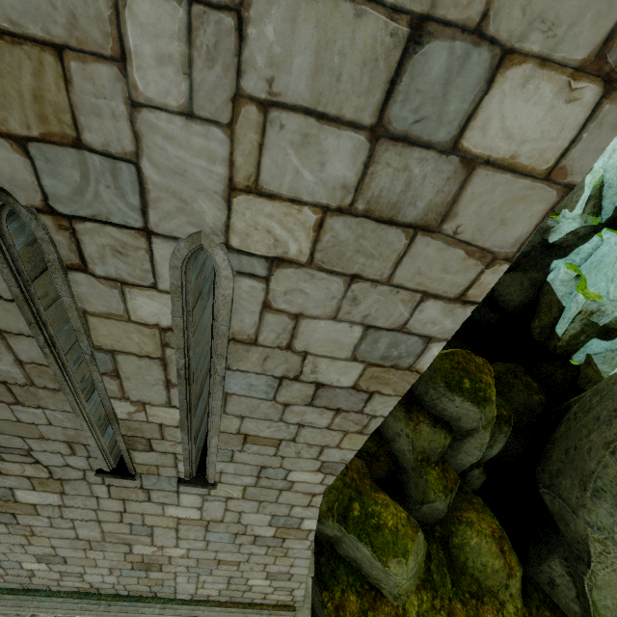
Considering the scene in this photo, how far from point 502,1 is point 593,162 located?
75 centimetres

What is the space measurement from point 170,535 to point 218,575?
169 centimetres

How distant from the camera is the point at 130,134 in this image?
1294 mm

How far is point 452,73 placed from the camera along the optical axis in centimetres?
113

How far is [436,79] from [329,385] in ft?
6.53

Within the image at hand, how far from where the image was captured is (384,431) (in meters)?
9.55

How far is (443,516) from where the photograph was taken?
8.94 meters

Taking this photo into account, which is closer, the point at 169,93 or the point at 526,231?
the point at 169,93

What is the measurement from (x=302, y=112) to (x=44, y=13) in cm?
92

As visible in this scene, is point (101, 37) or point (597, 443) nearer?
point (101, 37)

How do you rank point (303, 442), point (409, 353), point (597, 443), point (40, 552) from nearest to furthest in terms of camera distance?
point (409, 353) < point (303, 442) < point (40, 552) < point (597, 443)

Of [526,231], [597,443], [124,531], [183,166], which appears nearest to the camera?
[183,166]

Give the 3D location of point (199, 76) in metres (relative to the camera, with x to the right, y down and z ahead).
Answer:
(-0.41, -0.87, 1.16)

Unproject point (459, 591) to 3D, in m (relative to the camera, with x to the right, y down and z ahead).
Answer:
(3.88, 7.28, 7.94)

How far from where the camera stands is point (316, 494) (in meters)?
4.21

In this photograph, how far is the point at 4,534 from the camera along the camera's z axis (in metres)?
4.70

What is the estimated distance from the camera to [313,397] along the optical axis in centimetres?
260

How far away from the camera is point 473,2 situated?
100cm

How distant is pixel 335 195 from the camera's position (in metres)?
1.44

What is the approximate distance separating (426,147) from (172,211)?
3.94 ft

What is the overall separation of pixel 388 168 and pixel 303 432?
2.49 meters

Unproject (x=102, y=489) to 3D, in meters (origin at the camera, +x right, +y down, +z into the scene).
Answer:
(-2.71, 2.38, 4.05)

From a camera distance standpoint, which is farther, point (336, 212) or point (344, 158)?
point (336, 212)
